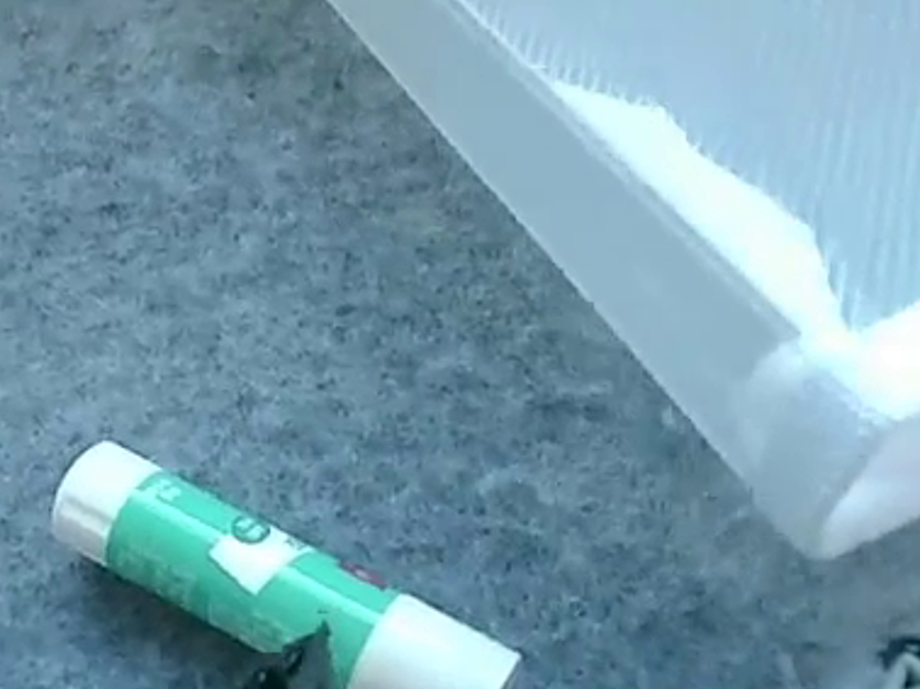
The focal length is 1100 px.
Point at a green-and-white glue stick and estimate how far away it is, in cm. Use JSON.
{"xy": [283, 602], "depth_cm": 18.2}
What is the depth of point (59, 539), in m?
0.199
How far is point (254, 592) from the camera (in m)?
0.183
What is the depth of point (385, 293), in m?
0.214
